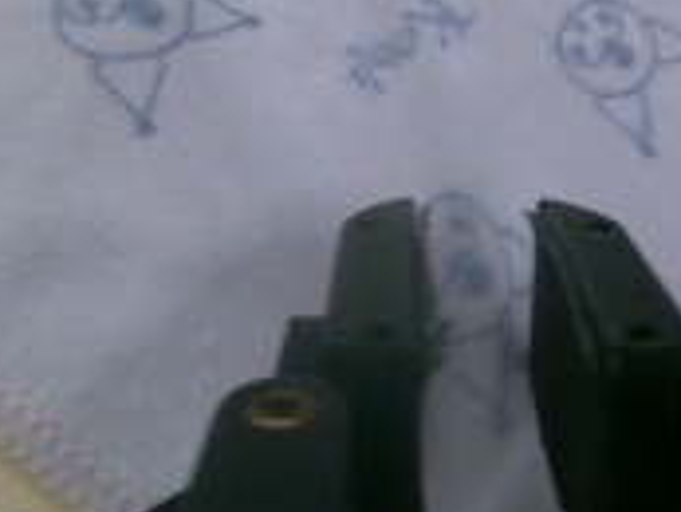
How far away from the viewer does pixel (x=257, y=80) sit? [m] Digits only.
0.126
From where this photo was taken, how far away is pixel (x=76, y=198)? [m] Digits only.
0.109
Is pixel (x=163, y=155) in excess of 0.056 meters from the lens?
Yes
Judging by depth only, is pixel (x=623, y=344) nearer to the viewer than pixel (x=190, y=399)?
Yes
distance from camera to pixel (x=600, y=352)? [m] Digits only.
0.076
